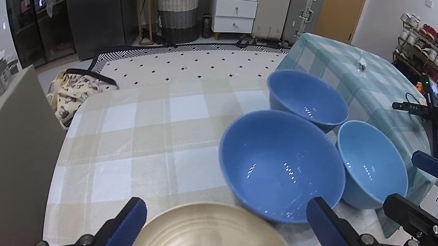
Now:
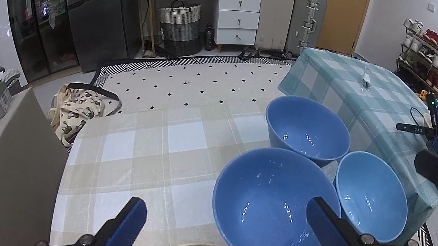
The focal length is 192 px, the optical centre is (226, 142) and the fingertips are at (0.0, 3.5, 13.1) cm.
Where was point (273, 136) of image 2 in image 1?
[274, 101]
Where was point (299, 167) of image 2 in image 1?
[301, 129]
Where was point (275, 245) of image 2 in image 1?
[279, 202]
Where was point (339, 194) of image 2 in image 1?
[342, 157]
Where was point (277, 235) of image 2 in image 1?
[280, 194]
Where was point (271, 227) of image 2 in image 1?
[275, 186]
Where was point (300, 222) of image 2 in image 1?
[303, 184]
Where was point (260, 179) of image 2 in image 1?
[263, 141]
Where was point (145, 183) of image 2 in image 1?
[146, 150]
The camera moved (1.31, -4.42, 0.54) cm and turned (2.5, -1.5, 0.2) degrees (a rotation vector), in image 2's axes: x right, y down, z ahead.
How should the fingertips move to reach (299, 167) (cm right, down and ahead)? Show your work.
Match in image 1: (301, 129)
Lens distortion: too large to triangulate
Depth ≈ 26.5 cm
Right of the camera ≈ 10.7 cm
Down from the camera ≈ 3.7 cm
Offset = (right, down, depth) − fingertips = (10.7, 3.7, 26.5) − (0.0, 3.5, 13.1) = (10.7, 0.2, 13.4) cm
Between the fingers? no
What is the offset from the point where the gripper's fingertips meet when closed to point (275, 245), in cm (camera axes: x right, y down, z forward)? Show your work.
Match in image 1: (279, 202)
Lens distortion: too large to triangulate
Depth ≈ 23.4 cm
Right of the camera ≈ 6.9 cm
Down from the camera ≈ 14.4 cm
Offset = (right, down, depth) − fingertips = (6.9, 14.4, 23.4) − (0.0, 3.5, 13.1) = (6.9, 10.9, 10.3) cm
Between the fingers? no
